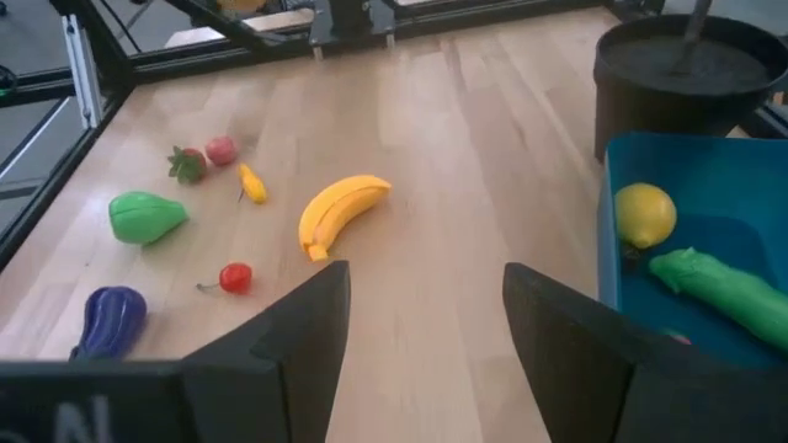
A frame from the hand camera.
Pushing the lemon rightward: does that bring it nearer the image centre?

No

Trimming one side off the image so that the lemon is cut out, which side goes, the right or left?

Right

